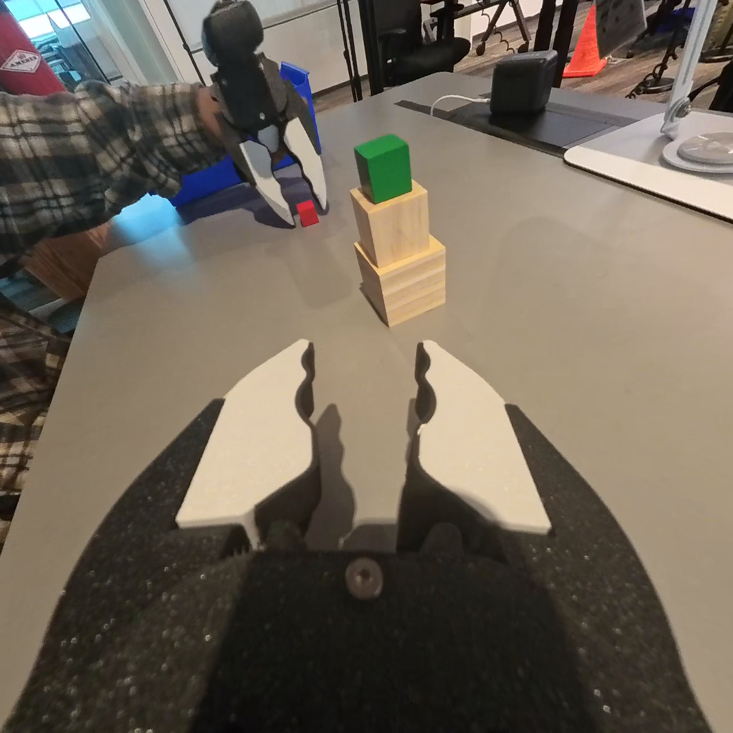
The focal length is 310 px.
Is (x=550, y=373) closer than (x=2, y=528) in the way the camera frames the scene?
Yes

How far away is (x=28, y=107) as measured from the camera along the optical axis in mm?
320

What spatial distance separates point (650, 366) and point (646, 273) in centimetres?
9.0

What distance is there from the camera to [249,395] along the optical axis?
0.09 metres

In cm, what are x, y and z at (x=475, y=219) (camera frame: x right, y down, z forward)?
(11.2, -15.1, 31.7)

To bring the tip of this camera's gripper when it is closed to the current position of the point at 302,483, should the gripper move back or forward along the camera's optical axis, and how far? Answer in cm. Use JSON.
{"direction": "back", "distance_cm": 7.5}

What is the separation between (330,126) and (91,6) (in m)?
4.72

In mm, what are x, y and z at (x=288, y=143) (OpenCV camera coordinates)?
(-86, -247, 341)

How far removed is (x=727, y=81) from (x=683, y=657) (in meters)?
1.85

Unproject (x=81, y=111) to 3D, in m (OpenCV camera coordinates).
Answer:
(-0.309, -0.277, 0.333)

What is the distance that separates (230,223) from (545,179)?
1.301 ft

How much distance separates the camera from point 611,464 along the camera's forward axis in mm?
156

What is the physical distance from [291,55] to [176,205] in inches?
197.64

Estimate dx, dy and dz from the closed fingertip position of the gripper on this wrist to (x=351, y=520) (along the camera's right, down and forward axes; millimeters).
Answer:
(-8, 91, 21)

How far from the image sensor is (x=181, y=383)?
0.25 m

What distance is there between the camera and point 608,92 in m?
2.34

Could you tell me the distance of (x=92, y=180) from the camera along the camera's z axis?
36.9 cm

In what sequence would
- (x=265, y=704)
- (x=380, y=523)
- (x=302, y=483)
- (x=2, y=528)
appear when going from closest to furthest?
1. (x=265, y=704)
2. (x=302, y=483)
3. (x=380, y=523)
4. (x=2, y=528)

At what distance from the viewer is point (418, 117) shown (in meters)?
0.55

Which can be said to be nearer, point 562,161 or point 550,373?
point 550,373

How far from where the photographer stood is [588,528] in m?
0.06

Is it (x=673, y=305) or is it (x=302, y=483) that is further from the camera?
(x=673, y=305)

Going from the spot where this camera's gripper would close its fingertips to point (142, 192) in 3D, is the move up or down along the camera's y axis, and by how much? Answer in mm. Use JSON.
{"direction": "up", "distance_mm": 221}

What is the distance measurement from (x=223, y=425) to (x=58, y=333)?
0.43 m

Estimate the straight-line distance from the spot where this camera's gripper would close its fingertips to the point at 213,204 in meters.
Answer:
0.49

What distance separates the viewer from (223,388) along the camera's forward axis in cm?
24.1

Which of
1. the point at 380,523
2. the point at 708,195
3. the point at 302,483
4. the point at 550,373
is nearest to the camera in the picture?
the point at 302,483
